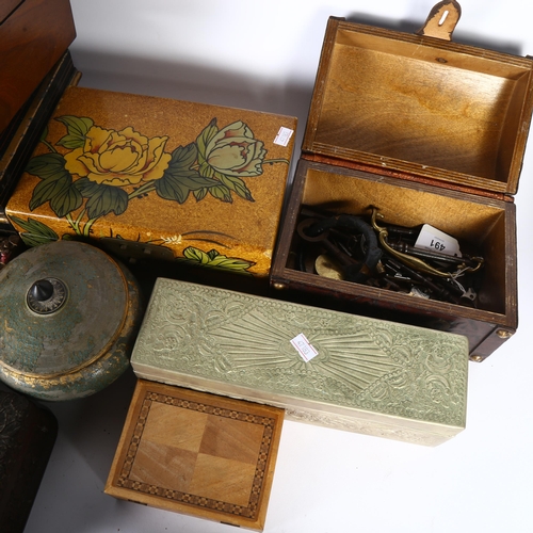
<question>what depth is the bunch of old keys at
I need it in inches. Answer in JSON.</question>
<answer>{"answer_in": 27.1}</answer>
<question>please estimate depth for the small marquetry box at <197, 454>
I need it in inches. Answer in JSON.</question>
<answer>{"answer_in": 24.0}</answer>
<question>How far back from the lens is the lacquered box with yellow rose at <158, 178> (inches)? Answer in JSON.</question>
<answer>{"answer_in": 25.7}</answer>
